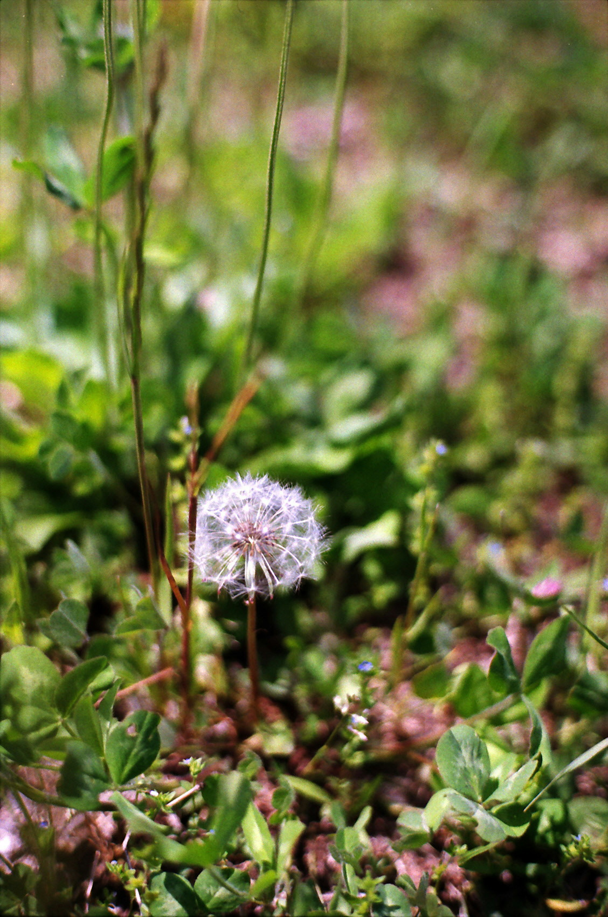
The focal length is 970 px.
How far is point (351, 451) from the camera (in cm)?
38.4
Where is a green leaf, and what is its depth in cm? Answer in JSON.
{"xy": [229, 811], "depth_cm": 25.6}
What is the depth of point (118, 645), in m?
0.328
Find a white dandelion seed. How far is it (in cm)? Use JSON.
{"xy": [256, 536], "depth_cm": 29.2}
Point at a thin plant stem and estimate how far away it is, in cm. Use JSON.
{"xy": [253, 657], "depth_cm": 31.2}
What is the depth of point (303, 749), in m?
0.342
